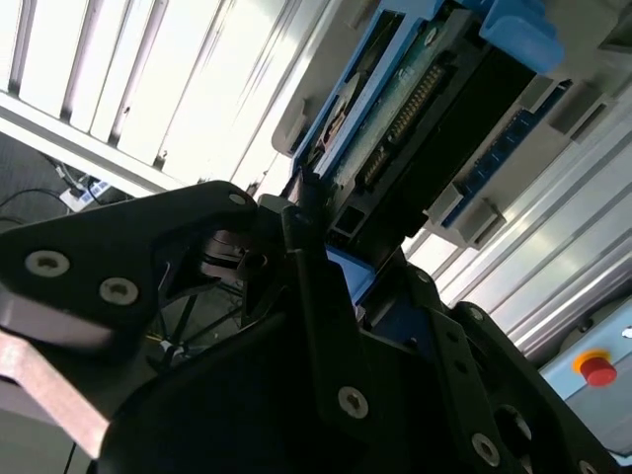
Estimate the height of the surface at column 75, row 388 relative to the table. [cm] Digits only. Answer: 28.0
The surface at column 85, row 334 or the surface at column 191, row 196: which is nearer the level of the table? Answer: surface at column 191, row 196
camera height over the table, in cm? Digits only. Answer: 31.7
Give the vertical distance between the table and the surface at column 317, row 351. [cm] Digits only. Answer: 26.8
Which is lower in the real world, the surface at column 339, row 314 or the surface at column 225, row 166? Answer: surface at column 225, row 166
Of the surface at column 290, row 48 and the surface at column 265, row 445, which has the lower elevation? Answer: surface at column 290, row 48
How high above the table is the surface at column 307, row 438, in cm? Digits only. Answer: 28.2
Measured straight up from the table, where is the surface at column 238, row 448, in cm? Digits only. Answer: 28.5
